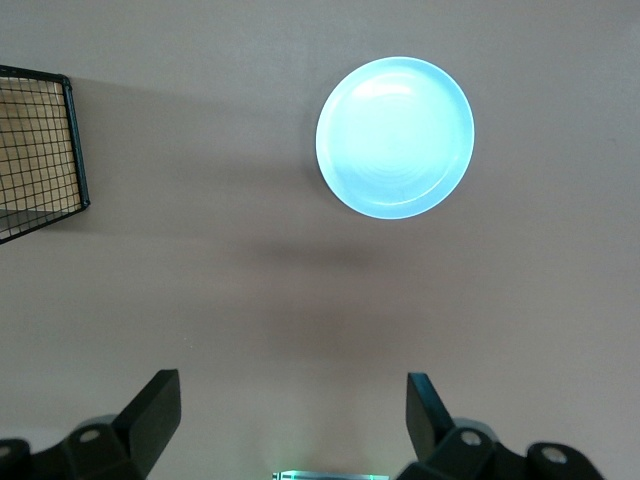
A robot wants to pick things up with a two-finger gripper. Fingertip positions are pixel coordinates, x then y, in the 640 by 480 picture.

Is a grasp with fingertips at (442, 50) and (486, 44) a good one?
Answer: No

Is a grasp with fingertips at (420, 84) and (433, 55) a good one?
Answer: Yes

